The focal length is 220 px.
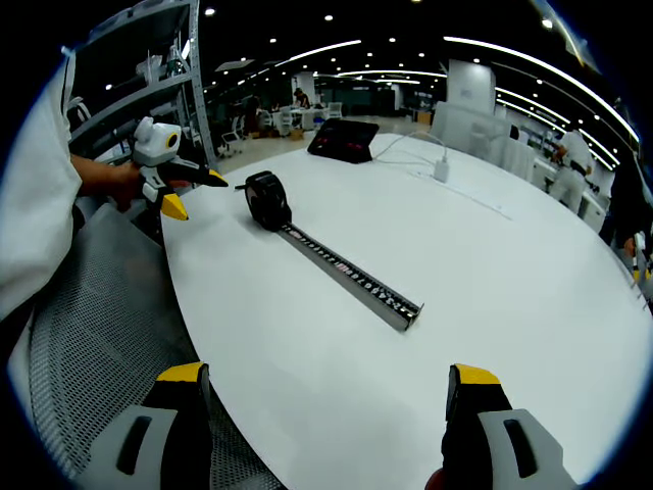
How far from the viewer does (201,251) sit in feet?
1.030

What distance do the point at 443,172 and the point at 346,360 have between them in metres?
0.491

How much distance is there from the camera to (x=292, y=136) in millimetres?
3945

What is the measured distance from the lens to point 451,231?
294mm

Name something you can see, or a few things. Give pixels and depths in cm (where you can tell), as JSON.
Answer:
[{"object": "blade", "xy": [352, 278], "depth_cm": 23.8}, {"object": "grey mesh chair", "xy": [112, 327]}]

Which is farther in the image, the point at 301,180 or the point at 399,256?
the point at 301,180

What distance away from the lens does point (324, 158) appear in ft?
2.038

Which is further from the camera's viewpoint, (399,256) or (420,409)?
(399,256)

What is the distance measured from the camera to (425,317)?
19.6 centimetres

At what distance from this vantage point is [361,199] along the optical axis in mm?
371

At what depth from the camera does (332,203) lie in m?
0.366

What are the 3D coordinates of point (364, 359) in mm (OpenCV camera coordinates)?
(31, 87, 172)

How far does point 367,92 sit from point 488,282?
612.0 cm

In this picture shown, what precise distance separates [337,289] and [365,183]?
0.904 feet

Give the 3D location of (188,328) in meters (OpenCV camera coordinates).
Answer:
(-0.160, 0.078, 0.200)

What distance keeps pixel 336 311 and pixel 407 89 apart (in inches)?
232.67

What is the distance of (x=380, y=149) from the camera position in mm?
689

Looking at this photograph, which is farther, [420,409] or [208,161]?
[208,161]
